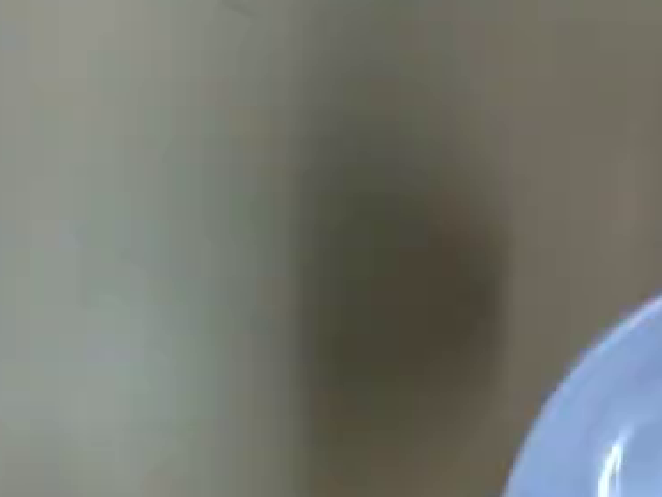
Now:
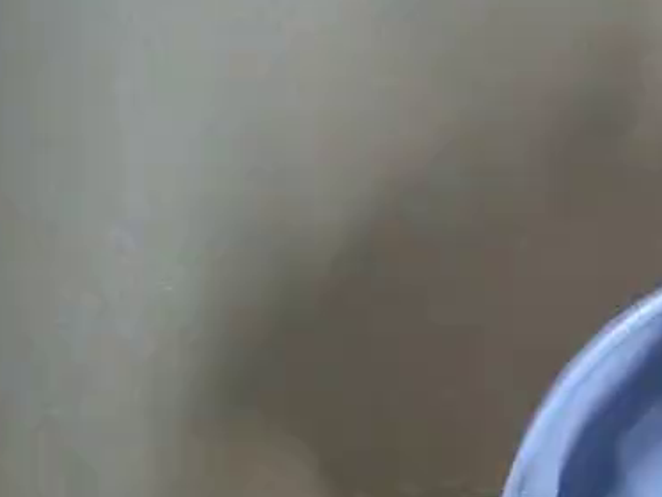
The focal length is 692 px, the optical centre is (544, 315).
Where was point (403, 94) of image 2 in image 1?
out of view
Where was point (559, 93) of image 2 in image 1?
out of view
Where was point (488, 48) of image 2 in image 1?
out of view
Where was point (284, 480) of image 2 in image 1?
out of view
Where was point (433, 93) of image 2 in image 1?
out of view
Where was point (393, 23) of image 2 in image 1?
out of view
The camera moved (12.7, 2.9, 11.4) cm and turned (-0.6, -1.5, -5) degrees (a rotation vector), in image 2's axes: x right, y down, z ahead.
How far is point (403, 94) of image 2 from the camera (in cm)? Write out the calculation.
Match in image 1: out of view, so can't triangulate
Depth: about 17.5 cm
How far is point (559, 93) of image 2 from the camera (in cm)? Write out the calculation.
Match in image 1: out of view, so can't triangulate
Depth: about 18.0 cm
